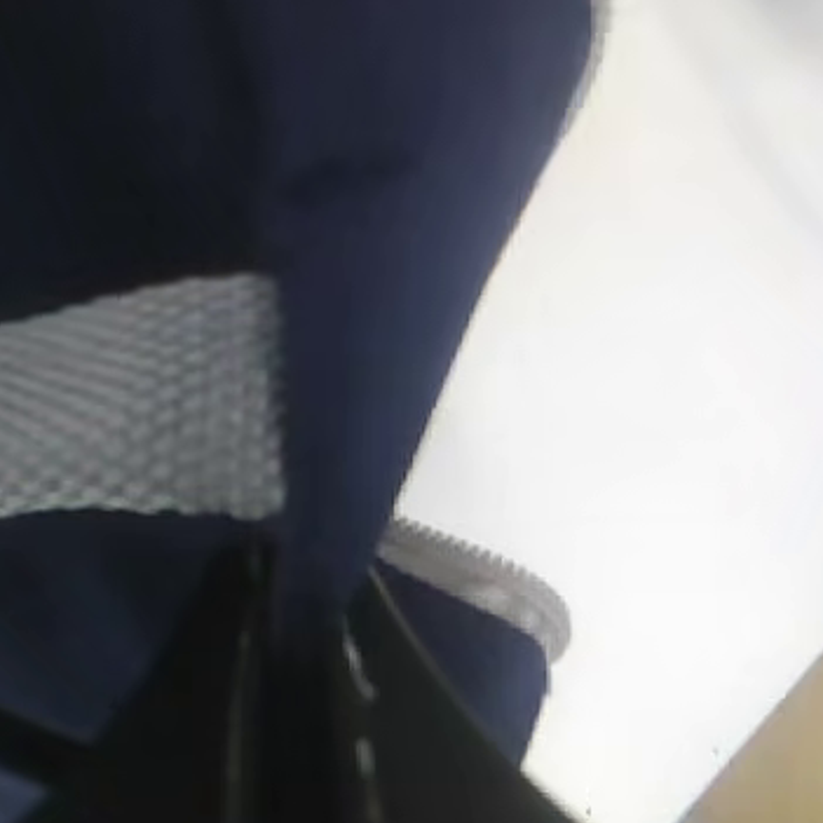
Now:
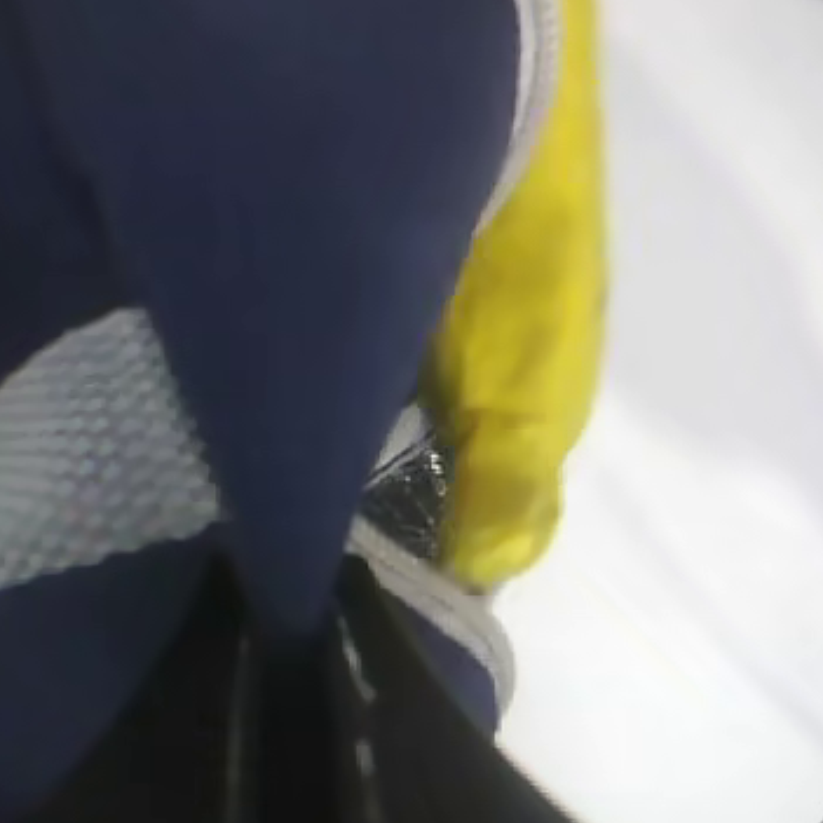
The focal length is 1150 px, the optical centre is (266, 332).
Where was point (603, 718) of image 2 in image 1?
[743, 435]
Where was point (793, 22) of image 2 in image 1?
out of view
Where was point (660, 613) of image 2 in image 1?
[807, 320]
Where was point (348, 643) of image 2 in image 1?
on the gripper
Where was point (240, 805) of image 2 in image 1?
on the gripper
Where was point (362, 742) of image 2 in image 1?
on the gripper
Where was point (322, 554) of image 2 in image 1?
on the gripper
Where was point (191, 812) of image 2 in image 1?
on the gripper
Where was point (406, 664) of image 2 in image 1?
on the gripper
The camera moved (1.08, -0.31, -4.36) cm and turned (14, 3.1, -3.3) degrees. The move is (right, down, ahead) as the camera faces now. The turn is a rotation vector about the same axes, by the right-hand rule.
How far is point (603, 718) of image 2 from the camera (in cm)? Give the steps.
In image 1: (743, 435)
Lens distortion: small
Without the rotation = (743, 435) rotated by (-14, -3.1, 3.3) degrees = (681, 752)
Disparity in x = 681 - 603 = 78 px
Pixels from centre = 681 - 266 = 415 px
Depth = (focal length * move right - pixels from centre * move ahead) / disparity = (1150 * 1.08 - 415 * (-4.36)) / 78 = (1242 - (-1809.4)) / 78 = 3051.4 / 78 = 39.1 cm
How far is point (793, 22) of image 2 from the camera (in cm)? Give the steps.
In image 1: out of view, so can't triangulate
Estimated depth ~ 54.7 cm
